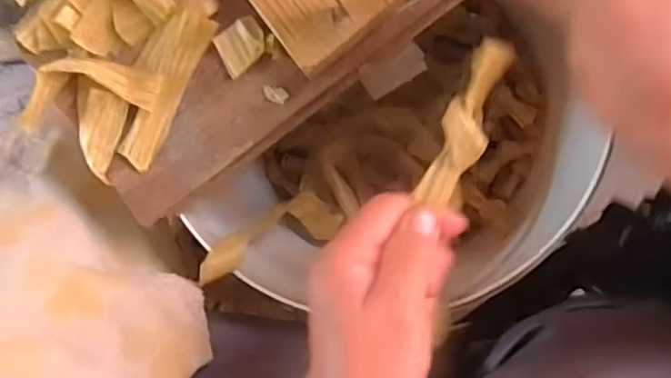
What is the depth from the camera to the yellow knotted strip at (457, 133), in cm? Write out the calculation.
Opposite edges: (502, 39), (434, 207)
Physical size across the line of sight ≈ 8.3 cm
Apparent size = √((502 − 434)² + (207 − 39)²) = 181 px
Focal length ≈ 630 px
Distance = focal length × physical size / apparent size = 630 × 8.3 / 181 = 28.9 cm
